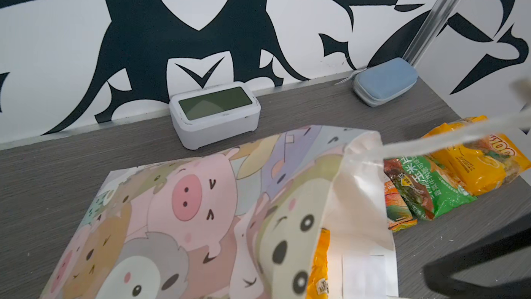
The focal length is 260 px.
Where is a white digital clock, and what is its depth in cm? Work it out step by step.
Location: (215, 113)
Edges: (174, 125), (256, 99)
Apparent span = sqrt((256 - 174)^2 + (125 - 99)^2) = 86 px
Actual span: about 13.8 cm
Depth = focal length * actual span / apparent span = 260 * 13.8 / 86 = 41.7 cm
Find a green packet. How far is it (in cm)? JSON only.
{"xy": [433, 192], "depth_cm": 43.1}
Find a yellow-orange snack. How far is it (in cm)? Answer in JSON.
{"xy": [487, 162], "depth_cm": 44.5}
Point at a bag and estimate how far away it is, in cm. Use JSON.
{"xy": [187, 255], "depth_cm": 13.9}
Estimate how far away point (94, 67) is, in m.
0.364
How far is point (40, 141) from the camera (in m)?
0.382
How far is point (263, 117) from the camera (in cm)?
48.0
